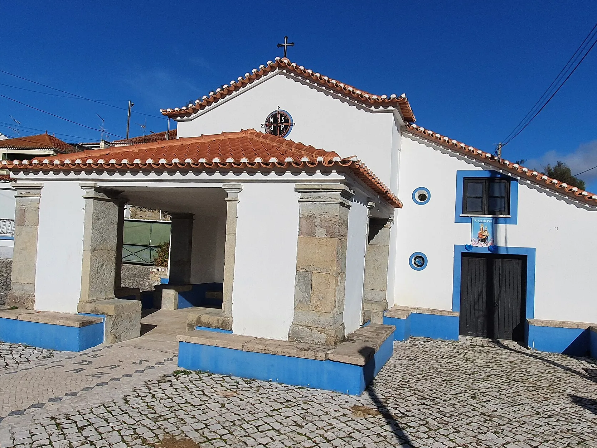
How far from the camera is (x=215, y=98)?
401 inches

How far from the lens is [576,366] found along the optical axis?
7.40 meters

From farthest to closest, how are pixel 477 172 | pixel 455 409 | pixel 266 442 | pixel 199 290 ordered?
1. pixel 199 290
2. pixel 477 172
3. pixel 455 409
4. pixel 266 442

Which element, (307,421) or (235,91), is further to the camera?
(235,91)

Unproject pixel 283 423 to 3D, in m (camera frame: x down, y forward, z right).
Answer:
(2.02, 4.18, -0.15)

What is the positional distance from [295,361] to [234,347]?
85cm

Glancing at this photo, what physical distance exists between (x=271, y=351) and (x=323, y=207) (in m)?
1.98

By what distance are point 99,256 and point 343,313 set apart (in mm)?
4098

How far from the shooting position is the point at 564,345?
8494 mm

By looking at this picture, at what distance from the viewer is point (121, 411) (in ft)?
14.3

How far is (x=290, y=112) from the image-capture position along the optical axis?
9585mm

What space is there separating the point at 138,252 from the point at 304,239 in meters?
16.2

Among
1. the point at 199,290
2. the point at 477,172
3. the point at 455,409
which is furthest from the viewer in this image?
the point at 199,290

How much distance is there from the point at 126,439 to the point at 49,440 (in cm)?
64

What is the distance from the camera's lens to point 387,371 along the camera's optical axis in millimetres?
6423

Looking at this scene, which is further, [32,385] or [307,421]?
[32,385]

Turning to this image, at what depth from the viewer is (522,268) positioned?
941cm

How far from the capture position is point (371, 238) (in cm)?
919

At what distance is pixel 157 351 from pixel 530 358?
6.96 meters

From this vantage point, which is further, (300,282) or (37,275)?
(37,275)

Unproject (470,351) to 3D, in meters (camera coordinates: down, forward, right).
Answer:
(2.61, 8.28, 3.52)

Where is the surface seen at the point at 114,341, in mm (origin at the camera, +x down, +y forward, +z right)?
(1936, 6974, -3022)

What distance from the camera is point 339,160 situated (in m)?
5.22
